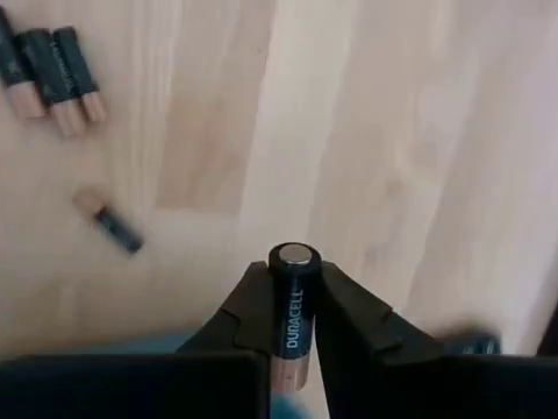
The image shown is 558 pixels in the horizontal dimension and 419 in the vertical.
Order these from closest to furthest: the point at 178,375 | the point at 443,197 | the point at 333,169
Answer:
the point at 178,375 → the point at 333,169 → the point at 443,197

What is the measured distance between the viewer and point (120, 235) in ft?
0.664

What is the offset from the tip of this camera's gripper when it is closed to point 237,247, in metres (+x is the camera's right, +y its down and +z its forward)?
(-0.031, 0.004, 0.123)

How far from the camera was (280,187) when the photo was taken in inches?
9.10

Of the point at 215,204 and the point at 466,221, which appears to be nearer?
the point at 215,204

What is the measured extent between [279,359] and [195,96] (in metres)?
0.149

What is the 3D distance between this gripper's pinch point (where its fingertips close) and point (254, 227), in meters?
0.125

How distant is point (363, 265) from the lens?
0.265m

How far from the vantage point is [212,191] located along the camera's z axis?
21.8 cm

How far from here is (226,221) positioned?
226 millimetres

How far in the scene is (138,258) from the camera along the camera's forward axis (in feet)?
0.705

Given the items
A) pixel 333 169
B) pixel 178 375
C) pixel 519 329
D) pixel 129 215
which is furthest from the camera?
pixel 519 329

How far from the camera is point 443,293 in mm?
296

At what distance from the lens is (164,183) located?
209 mm

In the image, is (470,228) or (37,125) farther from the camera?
(470,228)

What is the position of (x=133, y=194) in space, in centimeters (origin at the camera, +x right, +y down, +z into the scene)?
(-8.1, -0.8, 20.5)

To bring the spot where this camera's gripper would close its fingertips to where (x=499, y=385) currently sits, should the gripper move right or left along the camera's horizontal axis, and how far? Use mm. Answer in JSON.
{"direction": "right", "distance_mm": 16}

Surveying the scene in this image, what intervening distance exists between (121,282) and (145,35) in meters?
0.136

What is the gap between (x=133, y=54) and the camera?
187 millimetres

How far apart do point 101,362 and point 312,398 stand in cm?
28.1

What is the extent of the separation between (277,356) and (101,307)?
15.4 cm

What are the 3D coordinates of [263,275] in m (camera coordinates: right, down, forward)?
(-0.004, 0.017, 0.096)

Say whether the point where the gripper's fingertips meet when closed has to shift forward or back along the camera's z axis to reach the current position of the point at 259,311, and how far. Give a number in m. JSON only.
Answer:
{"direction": "back", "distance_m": 0.035}

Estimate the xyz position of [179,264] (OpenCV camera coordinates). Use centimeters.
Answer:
(-6.0, 3.3, 22.4)

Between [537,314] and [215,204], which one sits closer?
[215,204]

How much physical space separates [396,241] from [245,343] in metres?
0.226

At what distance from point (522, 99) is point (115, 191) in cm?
27.7
